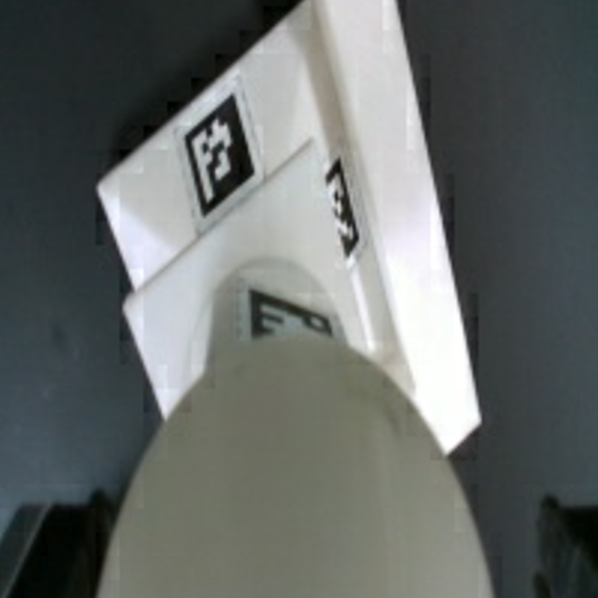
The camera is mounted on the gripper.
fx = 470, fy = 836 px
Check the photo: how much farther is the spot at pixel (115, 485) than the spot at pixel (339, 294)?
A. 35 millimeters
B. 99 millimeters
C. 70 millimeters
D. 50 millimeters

C.

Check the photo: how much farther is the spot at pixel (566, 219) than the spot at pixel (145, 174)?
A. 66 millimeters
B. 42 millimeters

B.

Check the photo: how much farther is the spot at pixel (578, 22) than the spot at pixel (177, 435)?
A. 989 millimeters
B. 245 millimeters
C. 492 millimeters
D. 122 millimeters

D.

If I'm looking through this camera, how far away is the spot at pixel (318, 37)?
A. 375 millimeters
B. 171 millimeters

B.

